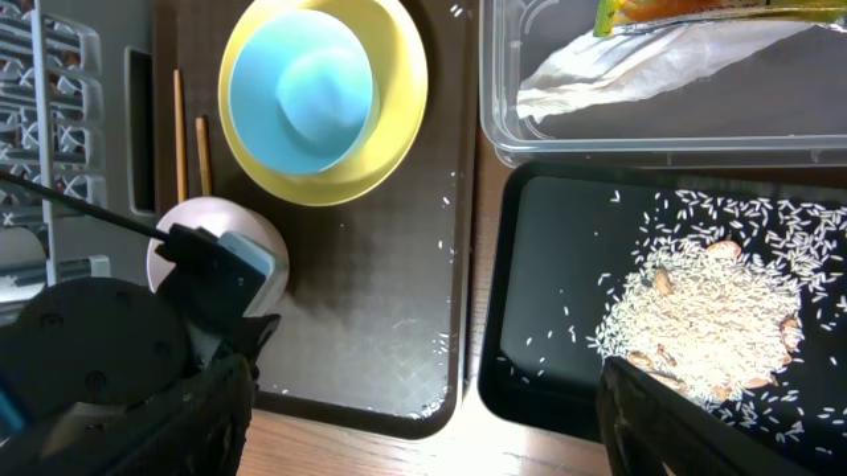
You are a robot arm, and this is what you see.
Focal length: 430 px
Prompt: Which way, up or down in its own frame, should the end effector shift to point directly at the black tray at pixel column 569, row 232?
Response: down

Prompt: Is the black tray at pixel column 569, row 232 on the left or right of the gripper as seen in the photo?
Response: right

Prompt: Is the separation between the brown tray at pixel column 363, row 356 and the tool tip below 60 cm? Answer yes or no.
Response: Yes

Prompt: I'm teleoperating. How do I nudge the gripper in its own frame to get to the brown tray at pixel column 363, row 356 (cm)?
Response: left by 5.1, down by 18.1 and forward by 22.6

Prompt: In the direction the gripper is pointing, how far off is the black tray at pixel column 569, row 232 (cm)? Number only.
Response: 22.1

